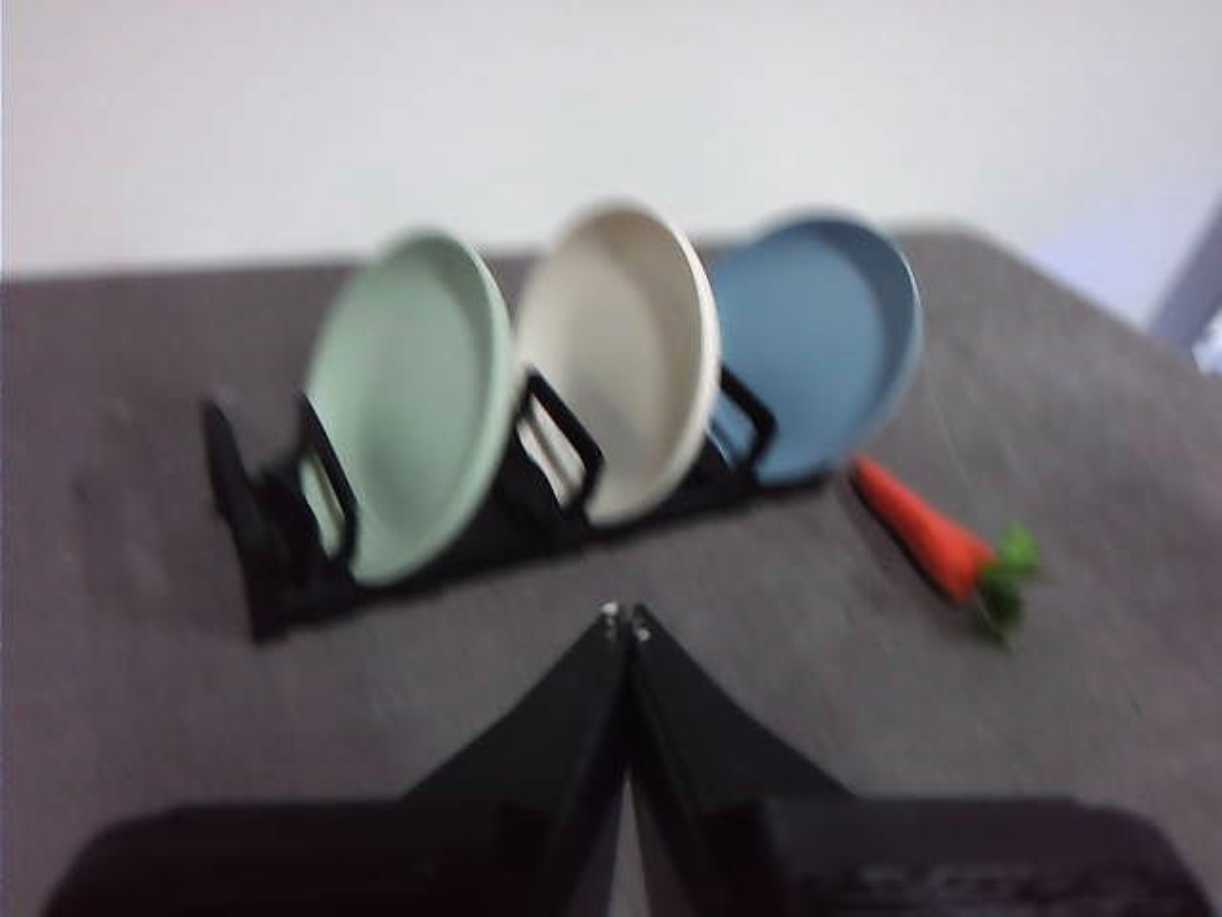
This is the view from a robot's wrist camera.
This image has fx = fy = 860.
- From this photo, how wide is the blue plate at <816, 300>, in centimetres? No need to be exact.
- about 14 centimetres
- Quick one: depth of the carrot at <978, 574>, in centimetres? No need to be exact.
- about 55 centimetres
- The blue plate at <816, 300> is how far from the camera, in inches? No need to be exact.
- about 24 inches
